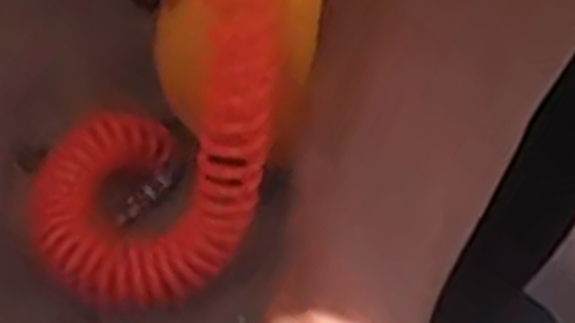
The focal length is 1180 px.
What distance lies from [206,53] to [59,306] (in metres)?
0.259

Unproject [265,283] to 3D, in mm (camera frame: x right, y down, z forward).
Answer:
(-19, 106, 1020)

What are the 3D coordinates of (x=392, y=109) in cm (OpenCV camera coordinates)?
(2.7, -1.3, 30.8)

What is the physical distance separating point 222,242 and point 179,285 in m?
0.052

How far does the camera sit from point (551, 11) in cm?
32.1

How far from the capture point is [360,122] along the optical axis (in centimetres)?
30.8

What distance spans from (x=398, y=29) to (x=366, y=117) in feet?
0.079

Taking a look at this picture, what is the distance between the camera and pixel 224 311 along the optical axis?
99.6cm

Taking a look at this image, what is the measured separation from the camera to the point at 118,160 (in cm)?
105.5

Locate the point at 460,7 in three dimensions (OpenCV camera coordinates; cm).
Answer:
(4.5, -4.0, 31.1)

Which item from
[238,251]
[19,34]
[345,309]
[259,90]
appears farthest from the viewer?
[19,34]

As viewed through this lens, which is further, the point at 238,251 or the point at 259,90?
the point at 238,251

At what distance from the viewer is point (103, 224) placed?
3.322 feet

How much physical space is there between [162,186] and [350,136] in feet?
2.554

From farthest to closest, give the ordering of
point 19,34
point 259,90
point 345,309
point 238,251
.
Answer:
point 19,34
point 238,251
point 259,90
point 345,309

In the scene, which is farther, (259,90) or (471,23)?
(259,90)

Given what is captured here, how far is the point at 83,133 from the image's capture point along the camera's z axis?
104.8 centimetres

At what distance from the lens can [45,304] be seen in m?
0.996

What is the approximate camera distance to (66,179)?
1.042m

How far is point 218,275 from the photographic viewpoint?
1002 millimetres

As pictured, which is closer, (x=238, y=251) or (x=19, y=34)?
(x=238, y=251)

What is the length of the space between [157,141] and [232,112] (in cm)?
18.6

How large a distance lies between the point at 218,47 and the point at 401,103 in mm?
585
